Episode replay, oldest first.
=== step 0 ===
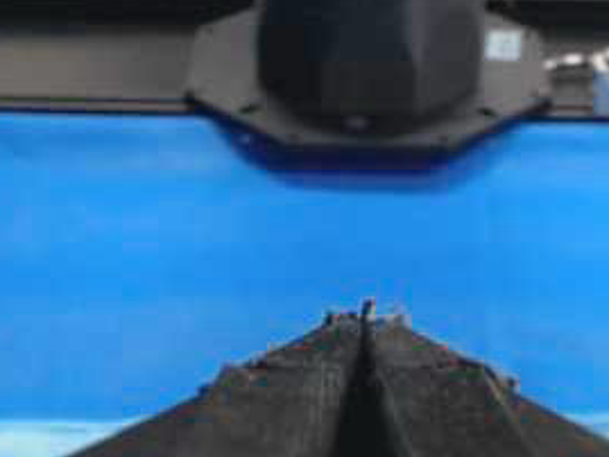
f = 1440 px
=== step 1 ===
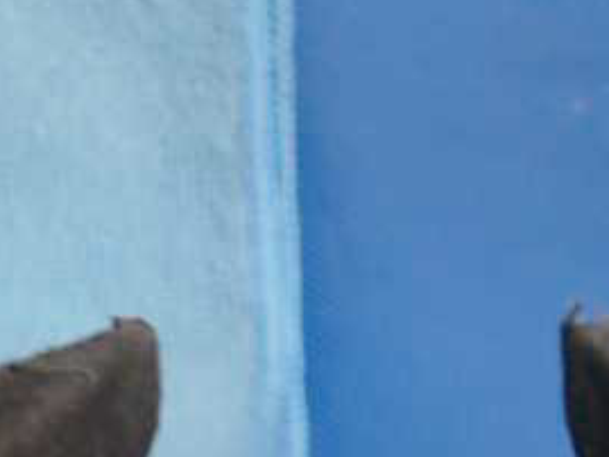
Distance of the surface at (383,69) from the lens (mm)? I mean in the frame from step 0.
750 mm from the camera.

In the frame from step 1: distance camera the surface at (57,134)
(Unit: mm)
About 230 mm from the camera.

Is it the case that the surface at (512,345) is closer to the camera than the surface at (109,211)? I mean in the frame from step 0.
Yes

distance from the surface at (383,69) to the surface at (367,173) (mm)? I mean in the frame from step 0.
About 55 mm.

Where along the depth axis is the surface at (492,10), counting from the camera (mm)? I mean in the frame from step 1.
It's about 246 mm away.

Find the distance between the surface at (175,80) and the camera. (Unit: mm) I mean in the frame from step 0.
862 mm, roughly.

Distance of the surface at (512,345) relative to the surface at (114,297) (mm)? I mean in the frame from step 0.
Roughly 183 mm in a straight line.

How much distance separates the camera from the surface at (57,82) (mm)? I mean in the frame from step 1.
Maybe 233 mm.

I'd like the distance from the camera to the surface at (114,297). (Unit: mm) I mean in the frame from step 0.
I'd say 663 mm.

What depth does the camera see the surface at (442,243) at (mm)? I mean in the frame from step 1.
Depth: 234 mm.

